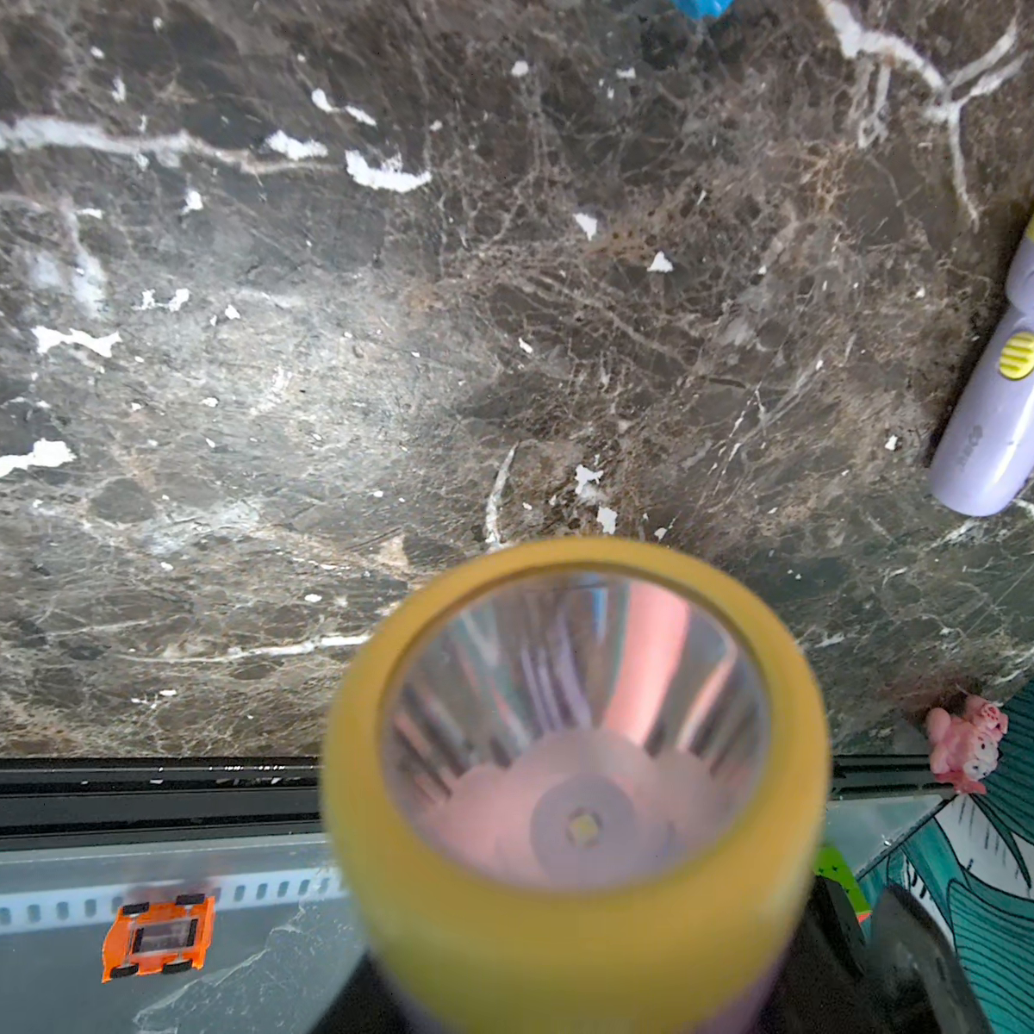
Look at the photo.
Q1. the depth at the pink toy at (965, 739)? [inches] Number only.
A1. 17.1

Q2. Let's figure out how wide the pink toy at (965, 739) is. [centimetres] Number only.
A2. 5.5

